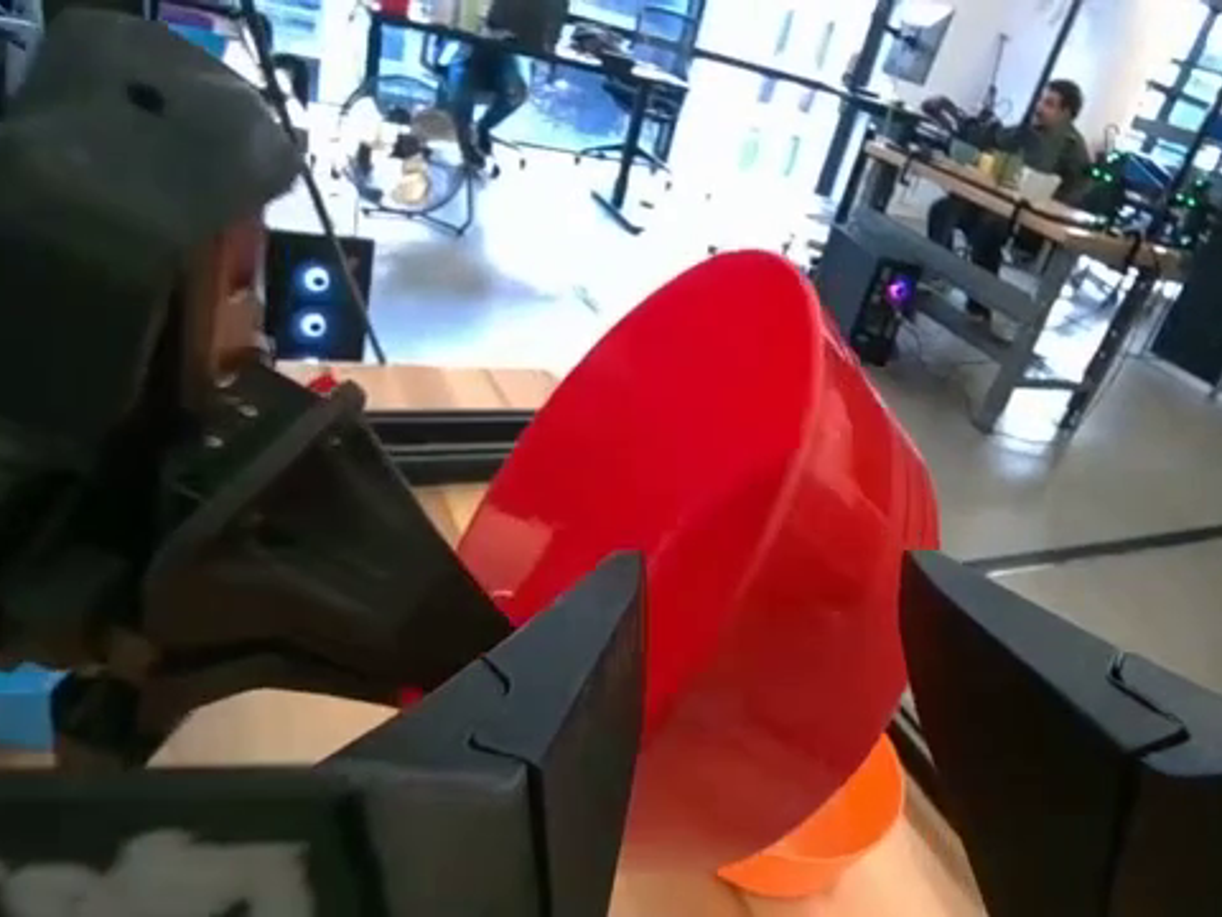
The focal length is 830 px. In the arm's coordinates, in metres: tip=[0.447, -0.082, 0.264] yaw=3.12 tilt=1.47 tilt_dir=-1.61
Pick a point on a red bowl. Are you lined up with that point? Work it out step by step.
Red bowl: pixel (714, 454)
Where the gripper would land if lowered vertically: (772, 663)
Gap right in the image ≈ -0.004 m
Gap up in the image ≈ 0.102 m
Image right, in the arm's axes = (cos(yaw), sin(yaw)) = (cos(3.12), sin(3.12)) = (-1.000, 0.022)
Image up, in the arm's axes = (-sin(yaw), cos(yaw)) = (-0.022, -1.000)
Move = gap right × image right + gap up × image up = -0.004 × (-1.000, 0.022) + 0.102 × (-0.022, -1.000) = (0.002, -0.102) m
Target = tip + move = (0.447, -0.082) + (0.002, -0.102) = (0.449, -0.184) m
Distance to move = √(0.002² + (-0.102)²) = 0.102 m
Lined up (within 0.02 m)? 0.102 ≥ 0.02, so no
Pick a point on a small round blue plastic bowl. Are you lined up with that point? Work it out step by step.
Small round blue plastic bowl: pixel (1, 699)
Where the gripper would land if lowered vertically: (772, 663)
Gap right in the image ≈ -0.250 m
Gap up in the image ≈ 0.157 m (measured parallel to the ground, though from here the point appears below the landing spot)
Image right, in the arm's axes = (cos(yaw), sin(yaw)) = (cos(3.12), sin(3.12)) = (-1.000, 0.022)
Image up, in the arm's axes = (-sin(yaw), cos(yaw)) = (-0.022, -1.000)
Move = gap right × image right + gap up × image up = -0.250 × (-1.000, 0.022) + 0.157 × (-0.022, -1.000) = (0.247, -0.163) m
Target = tip + move = (0.447, -0.082) + (0.247, -0.163) = (0.694, -0.245) m
Distance to move = √(0.247² + (-0.163)²) = 0.296 m
Lined up (within 0.02 m)? 0.296 ≥ 0.02, so no
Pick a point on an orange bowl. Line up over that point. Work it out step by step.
Orange bowl: pixel (795, 869)
Where the gripper would land if lowered vertically: (772, 663)
Gap right in the image ≈ 0.081 m
Gap up in the image ≈ 0.152 m (measured parallel to the ground, though from here the point appears below the landing spot)
Image right, in the arm's axes = (cos(yaw), sin(yaw)) = (cos(3.12), sin(3.12)) = (-1.000, 0.022)
Image up, in the arm's axes = (-sin(yaw), cos(yaw)) = (-0.022, -1.000)
Move = gap right × image right + gap up × image up = 0.081 × (-1.000, 0.022) + 0.152 × (-0.022, -1.000) = (-0.084, -0.150) m
Target = tip + move = (0.447, -0.082) + (-0.084, -0.150) = (0.363, -0.232) m
Distance to move = √((-0.084)² + (-0.150)²) = 0.172 m
Lined up to begin with (within 0.02 m)? 0.172 ≥ 0.02, so no
